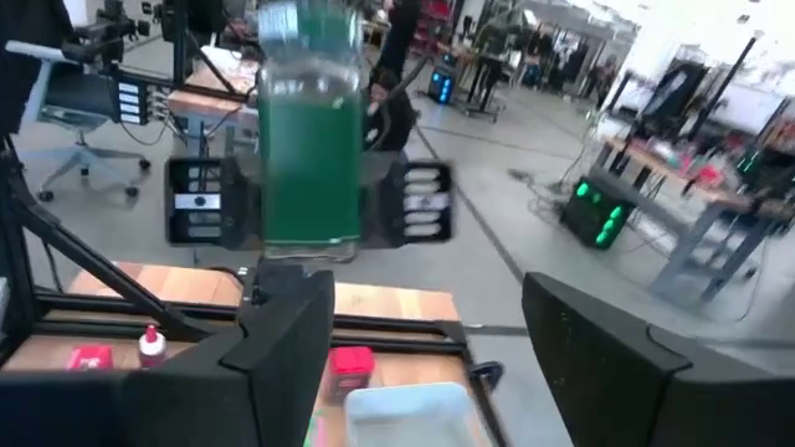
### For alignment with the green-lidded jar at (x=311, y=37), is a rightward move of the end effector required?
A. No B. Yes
A

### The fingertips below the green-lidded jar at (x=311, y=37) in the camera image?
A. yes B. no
A

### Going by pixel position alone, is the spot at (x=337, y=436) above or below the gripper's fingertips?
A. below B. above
A

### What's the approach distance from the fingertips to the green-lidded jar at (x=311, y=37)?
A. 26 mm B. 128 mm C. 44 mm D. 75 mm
D

